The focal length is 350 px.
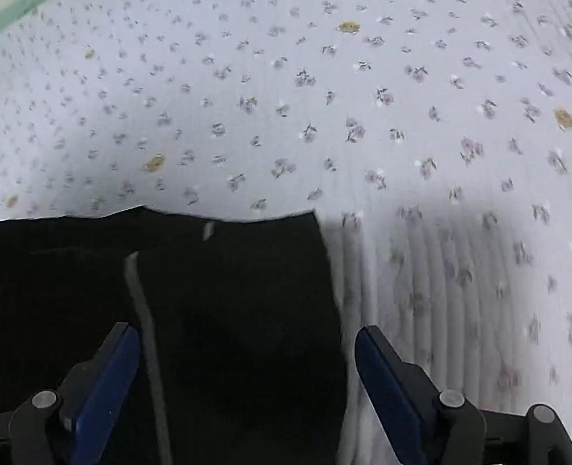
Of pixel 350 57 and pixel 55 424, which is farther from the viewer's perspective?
pixel 350 57

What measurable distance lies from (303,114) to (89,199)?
0.676 ft

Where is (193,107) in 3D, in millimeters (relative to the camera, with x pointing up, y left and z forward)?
(110, 79, 292)

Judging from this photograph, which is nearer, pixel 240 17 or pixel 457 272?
pixel 457 272

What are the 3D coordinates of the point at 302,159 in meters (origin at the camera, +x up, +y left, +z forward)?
(0.052, -0.012, 0.251)

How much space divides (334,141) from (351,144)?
0.041 ft

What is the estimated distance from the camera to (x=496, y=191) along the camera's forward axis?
20.5cm

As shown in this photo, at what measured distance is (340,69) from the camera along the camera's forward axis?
26.5cm

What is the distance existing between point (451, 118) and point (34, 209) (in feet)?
1.31

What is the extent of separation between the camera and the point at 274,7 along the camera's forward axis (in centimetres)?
30.5

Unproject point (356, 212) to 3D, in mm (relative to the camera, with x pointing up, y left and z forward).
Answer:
(13, -46, 229)

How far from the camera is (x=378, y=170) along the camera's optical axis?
0.23 m

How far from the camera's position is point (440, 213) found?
213 millimetres

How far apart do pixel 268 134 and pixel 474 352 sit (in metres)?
0.21

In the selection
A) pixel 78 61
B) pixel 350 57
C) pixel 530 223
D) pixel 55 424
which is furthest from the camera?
pixel 78 61

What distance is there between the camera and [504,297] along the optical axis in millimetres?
185

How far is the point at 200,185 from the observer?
10.49 inches

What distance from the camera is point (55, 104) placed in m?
0.35

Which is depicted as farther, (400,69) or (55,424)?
(400,69)

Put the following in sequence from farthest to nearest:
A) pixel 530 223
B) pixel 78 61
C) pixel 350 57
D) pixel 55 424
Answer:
pixel 78 61, pixel 350 57, pixel 530 223, pixel 55 424

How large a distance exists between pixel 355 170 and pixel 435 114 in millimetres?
76

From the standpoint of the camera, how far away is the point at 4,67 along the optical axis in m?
0.43

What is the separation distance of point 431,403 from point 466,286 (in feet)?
0.45
